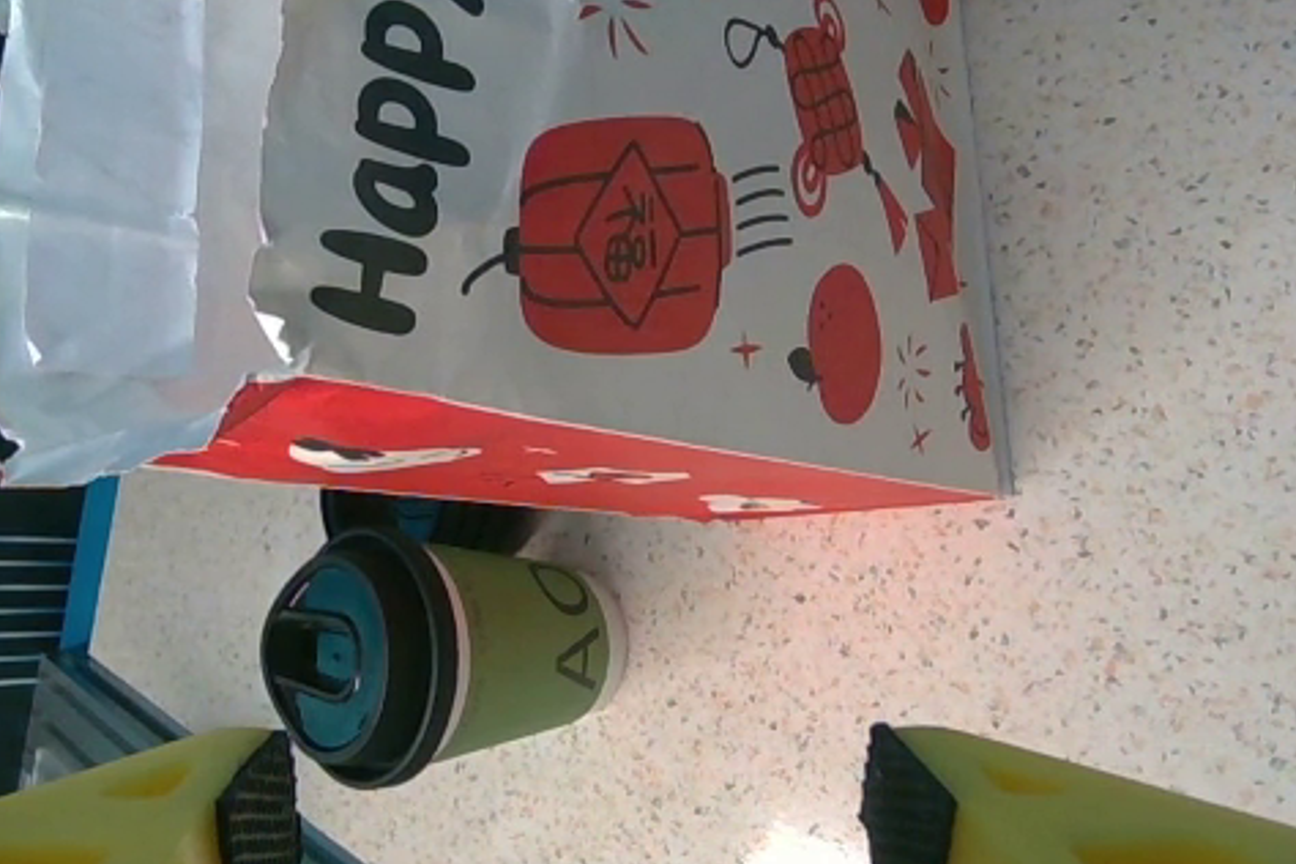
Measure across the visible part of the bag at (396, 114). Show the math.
Real size ~ 28.5 cm
Endpoints: (1, 114), (969, 114)
Apparent size = 969 - 1 = 968 px
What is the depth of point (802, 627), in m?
0.378
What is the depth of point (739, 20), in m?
0.229
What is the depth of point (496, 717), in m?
0.370
